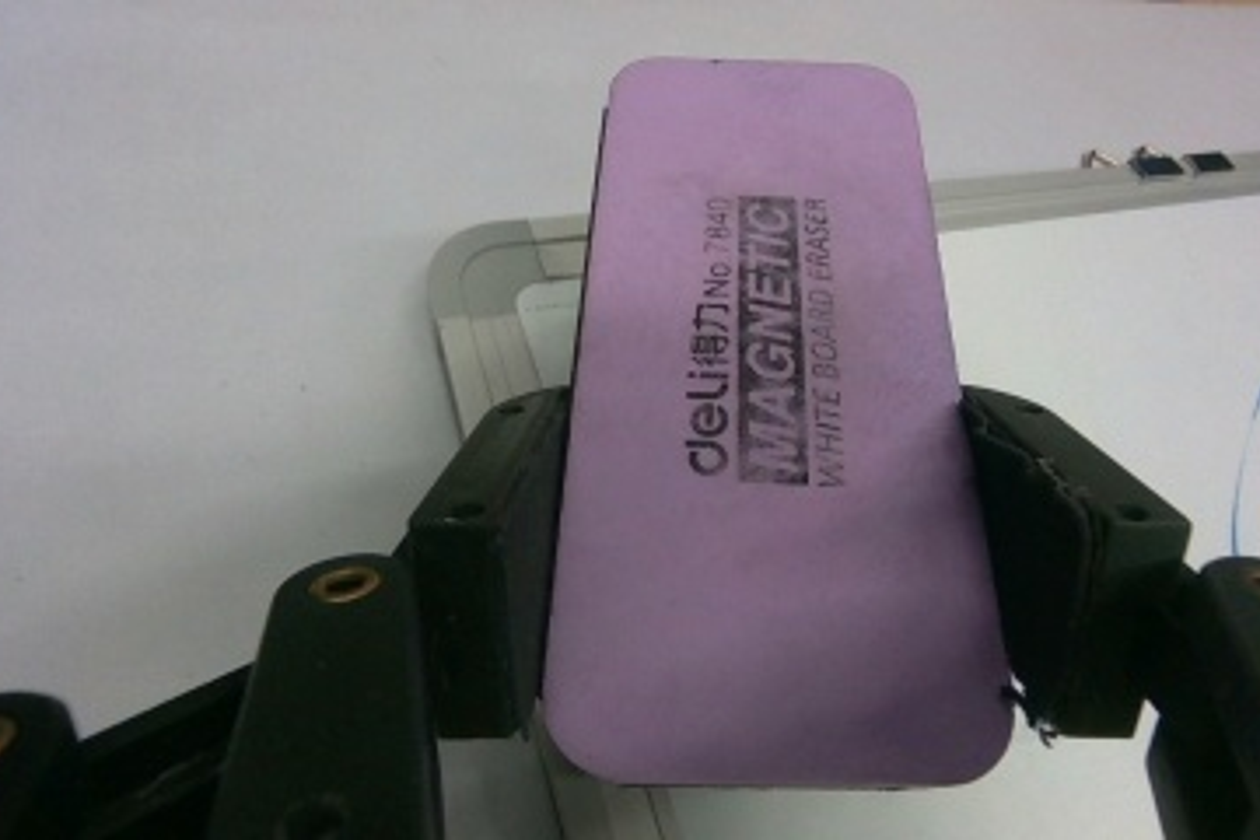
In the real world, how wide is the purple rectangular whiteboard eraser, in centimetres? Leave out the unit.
4.6
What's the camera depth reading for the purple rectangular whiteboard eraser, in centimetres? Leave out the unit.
8.0
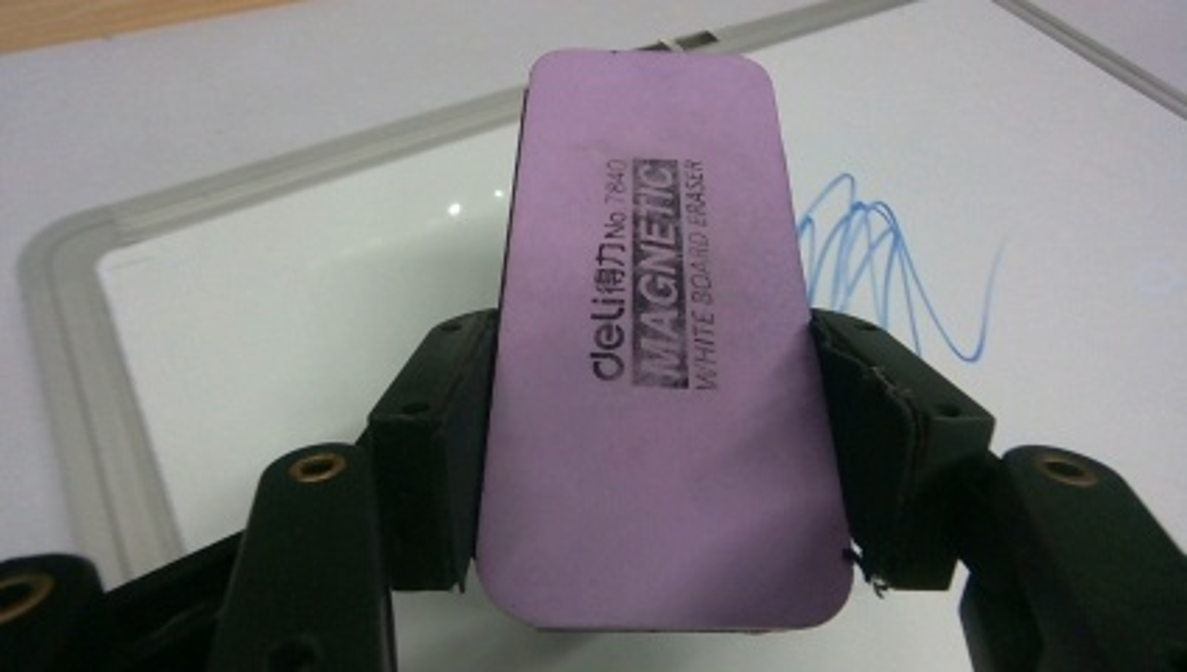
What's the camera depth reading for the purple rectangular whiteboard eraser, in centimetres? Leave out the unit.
7.8
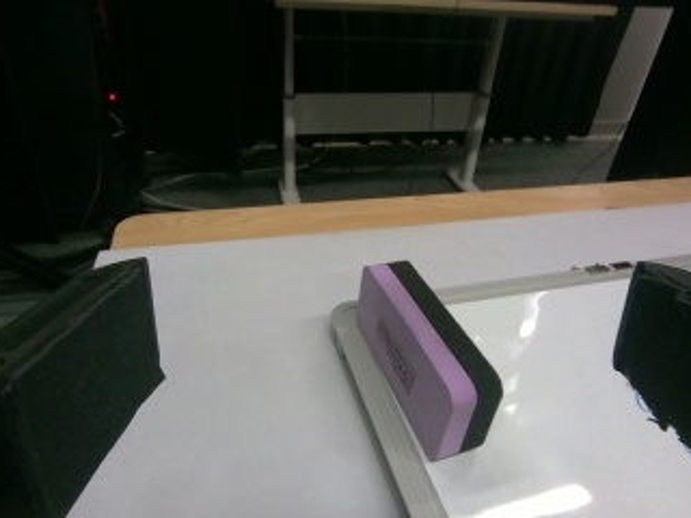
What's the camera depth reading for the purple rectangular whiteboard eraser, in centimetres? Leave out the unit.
21.1
